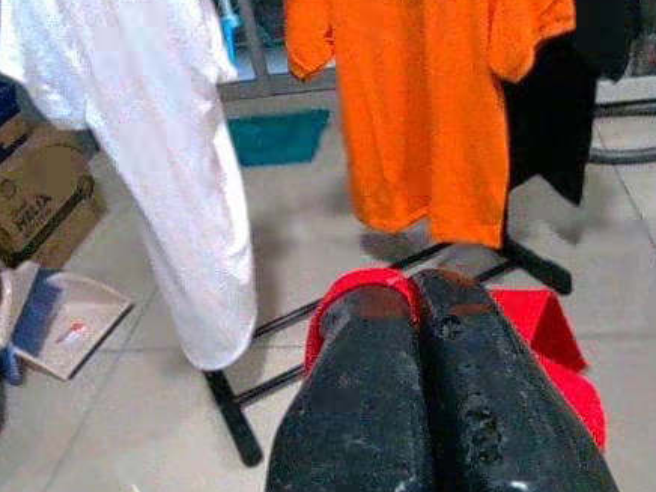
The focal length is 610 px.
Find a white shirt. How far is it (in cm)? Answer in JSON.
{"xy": [142, 95], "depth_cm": 76.1}
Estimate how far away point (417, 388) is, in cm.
6.6
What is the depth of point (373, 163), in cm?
105.7
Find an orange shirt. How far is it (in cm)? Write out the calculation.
Position in the image: (426, 48)
Endpoints: (289, 66), (533, 66)
Size in pixels = 533 − 289 = 244 px
Physical size ≈ 38.7 cm
Depth = focal length × physical size / size in pixels = 610 × 38.7 / 244 = 96.8 cm
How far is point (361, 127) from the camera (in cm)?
102.4
